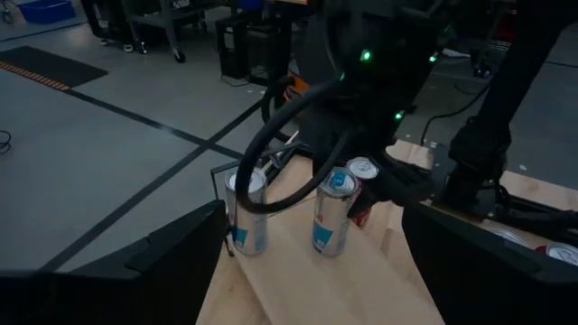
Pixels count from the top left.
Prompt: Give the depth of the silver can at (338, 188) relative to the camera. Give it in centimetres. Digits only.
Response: 36.4

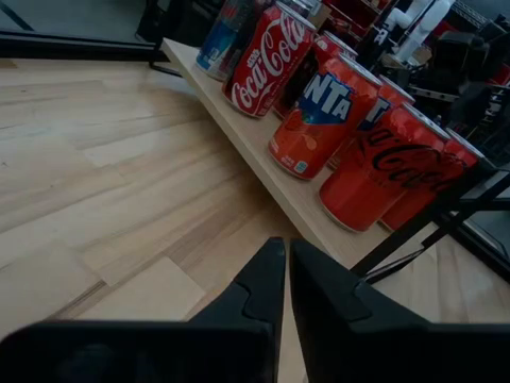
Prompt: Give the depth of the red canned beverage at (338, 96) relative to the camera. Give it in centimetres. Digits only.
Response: 31.3

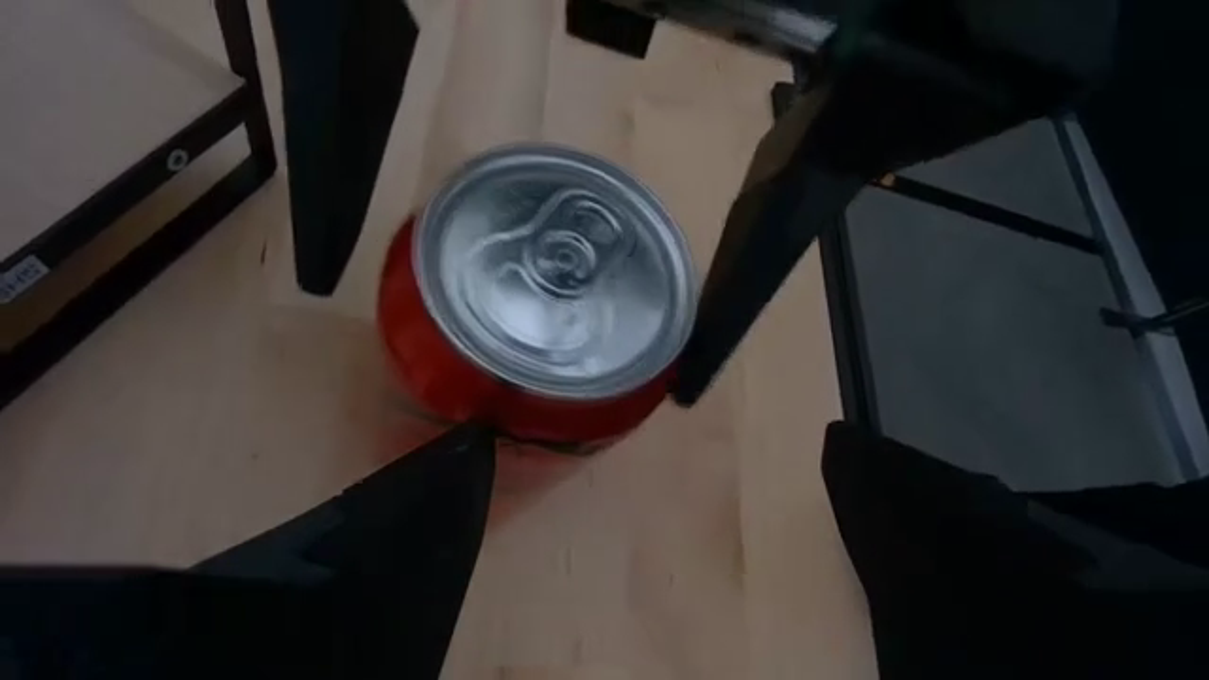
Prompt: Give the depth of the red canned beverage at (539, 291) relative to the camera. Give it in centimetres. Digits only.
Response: 11.5

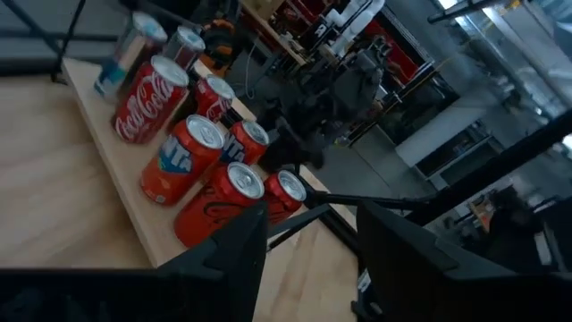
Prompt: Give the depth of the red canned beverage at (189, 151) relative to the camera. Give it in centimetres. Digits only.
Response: 33.7

